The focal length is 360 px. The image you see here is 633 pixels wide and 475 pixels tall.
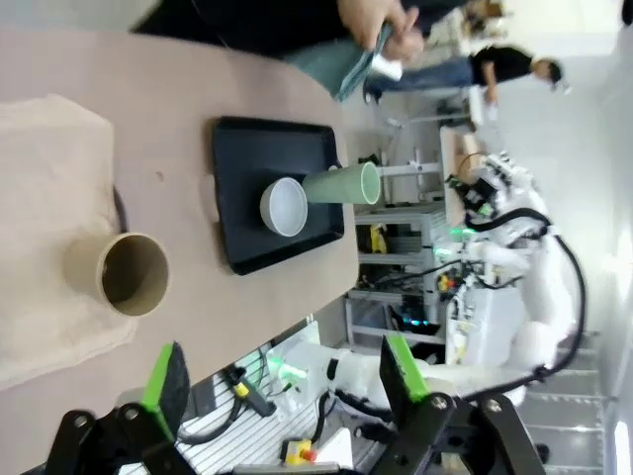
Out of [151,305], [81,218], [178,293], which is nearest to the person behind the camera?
[151,305]

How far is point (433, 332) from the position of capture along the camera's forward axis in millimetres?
2701

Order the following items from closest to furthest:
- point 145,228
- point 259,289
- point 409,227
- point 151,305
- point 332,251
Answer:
point 151,305 → point 145,228 → point 259,289 → point 332,251 → point 409,227

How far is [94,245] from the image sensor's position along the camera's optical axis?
335 millimetres

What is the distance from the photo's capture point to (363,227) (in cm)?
269.4

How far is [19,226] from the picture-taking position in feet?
1.127

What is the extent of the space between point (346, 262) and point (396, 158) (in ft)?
9.320

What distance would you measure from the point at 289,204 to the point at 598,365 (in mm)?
5644

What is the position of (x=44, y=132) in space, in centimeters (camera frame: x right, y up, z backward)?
(-33.8, 14.4, -35.5)

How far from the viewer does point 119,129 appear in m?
0.461

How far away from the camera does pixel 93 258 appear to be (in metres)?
0.312

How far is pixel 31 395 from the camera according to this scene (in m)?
0.347

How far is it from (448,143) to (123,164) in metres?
2.003

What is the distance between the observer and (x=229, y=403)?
824 millimetres

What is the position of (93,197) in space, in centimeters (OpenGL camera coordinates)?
(-29.0, 6.4, -42.1)

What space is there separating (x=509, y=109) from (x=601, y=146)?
5.146ft

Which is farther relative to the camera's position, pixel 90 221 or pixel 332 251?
pixel 332 251

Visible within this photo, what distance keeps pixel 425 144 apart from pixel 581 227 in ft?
9.362

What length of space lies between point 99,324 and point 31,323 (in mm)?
100

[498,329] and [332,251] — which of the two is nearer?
[332,251]

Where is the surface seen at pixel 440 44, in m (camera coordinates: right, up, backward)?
(1.505, 2.294, -3.475)

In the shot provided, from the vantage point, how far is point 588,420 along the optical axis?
271.2 cm

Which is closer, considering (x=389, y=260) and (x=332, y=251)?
(x=332, y=251)
